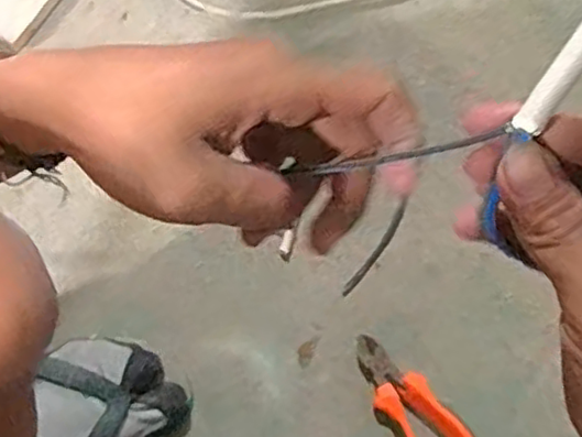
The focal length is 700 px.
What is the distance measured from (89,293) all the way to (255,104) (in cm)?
47.4

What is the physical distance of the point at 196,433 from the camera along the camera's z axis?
639mm

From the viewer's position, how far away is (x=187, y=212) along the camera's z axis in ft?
0.780

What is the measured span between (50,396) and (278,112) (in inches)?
17.82

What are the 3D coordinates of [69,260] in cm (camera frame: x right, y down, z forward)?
(-21.3, 3.9, 66.7)

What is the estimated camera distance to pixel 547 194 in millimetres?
228

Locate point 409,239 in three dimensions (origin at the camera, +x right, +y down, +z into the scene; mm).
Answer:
(114, 19, 682)

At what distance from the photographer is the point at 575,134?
227 millimetres

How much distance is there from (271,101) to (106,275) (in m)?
0.473

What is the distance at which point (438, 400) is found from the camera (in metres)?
0.634

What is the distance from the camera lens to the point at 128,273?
670 mm

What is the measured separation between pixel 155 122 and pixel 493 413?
52.0 cm

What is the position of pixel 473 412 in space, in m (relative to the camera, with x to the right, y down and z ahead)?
(0.165, 0.175, 0.654)

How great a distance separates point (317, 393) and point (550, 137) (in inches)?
18.14

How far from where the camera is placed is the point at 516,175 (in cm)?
22.9

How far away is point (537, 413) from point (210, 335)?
1.001ft

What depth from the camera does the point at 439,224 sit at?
0.685 meters

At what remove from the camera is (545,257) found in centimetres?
23.0
